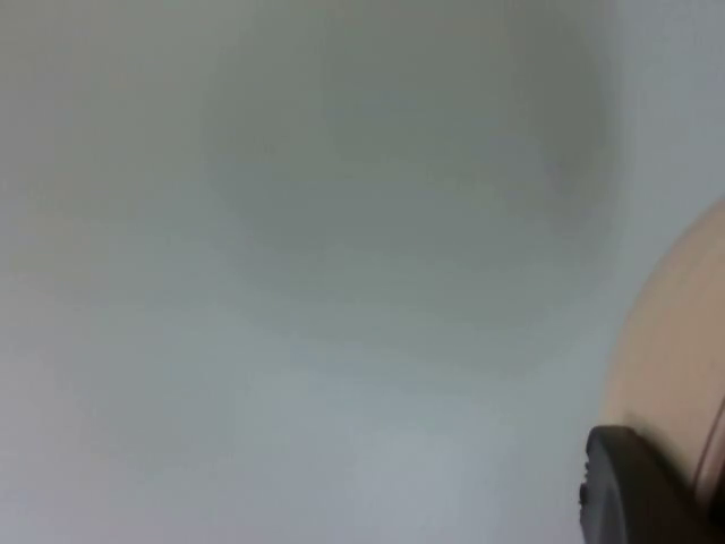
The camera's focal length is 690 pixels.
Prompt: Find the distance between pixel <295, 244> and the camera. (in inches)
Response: 9.0 inches

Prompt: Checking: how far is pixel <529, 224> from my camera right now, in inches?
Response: 10.0 inches

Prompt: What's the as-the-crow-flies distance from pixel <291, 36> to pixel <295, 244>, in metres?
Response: 0.065 metres

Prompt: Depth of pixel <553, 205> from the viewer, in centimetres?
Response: 25.5 centimetres

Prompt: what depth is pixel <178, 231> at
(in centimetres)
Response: 21.8 centimetres

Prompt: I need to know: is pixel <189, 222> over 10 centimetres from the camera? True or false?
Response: True

